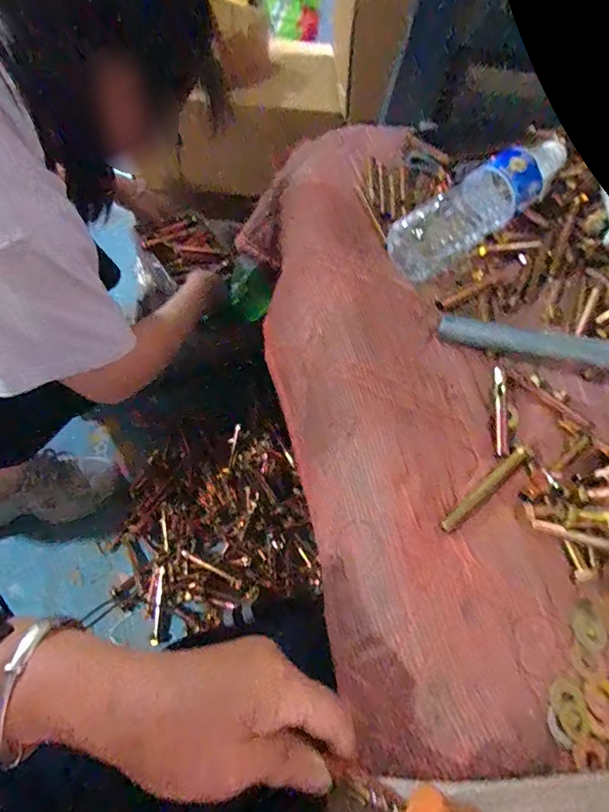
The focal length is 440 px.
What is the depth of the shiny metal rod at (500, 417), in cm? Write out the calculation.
Opposite edges: (498, 366), (502, 457)
Real size ~ 7.9 cm
Size in pixels = sqrt((502 - 498)**2 + (457 - 366)**2) = 91 px
Distance from the camera = focal length * real size / size in pixels = 440 * 7.9 / 91 = 38.2 cm
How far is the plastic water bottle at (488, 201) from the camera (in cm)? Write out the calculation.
Opposite edges: (393, 265), (566, 148)
Real size ~ 21.6 cm
Size in pixels = sqrt((566 - 393)**2 + (265 - 148)**2) = 209 px
Distance from the camera = focal length * real size / size in pixels = 440 * 21.6 / 209 = 45.5 cm
